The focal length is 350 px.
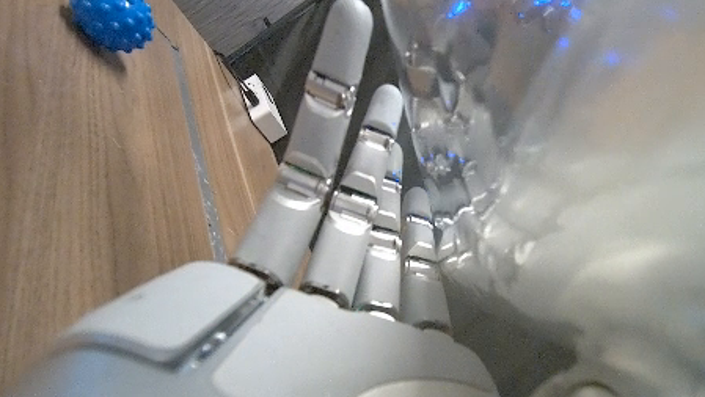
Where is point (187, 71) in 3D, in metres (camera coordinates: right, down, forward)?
(-0.258, -0.187, 0.645)

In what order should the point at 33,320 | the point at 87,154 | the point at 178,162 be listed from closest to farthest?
1. the point at 33,320
2. the point at 87,154
3. the point at 178,162

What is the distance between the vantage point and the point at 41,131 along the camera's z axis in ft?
0.940

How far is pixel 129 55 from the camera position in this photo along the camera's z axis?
48.8cm

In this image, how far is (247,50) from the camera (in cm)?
91.2

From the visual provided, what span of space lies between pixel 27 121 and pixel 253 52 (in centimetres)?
68.6

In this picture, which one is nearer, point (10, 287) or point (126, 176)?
point (10, 287)

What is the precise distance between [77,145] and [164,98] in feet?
0.702

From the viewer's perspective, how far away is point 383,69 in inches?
30.31

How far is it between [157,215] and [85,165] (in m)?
0.061

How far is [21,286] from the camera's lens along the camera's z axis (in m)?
0.205

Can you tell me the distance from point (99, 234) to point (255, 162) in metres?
0.414

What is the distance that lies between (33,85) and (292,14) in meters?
0.698

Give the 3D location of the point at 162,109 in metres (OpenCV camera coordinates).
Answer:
(-0.222, -0.097, 0.482)

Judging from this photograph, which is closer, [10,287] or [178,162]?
[10,287]

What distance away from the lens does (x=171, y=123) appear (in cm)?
48.0

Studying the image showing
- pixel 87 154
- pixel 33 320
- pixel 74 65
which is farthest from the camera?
pixel 74 65

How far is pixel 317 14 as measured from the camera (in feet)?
2.937

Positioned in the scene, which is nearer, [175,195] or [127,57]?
[175,195]

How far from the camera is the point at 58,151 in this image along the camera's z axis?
0.287 meters

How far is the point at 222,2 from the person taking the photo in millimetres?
1244

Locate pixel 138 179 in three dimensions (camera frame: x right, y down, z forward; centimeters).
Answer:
(-18.3, -1.3, 35.0)

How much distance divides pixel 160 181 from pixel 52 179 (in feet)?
0.380
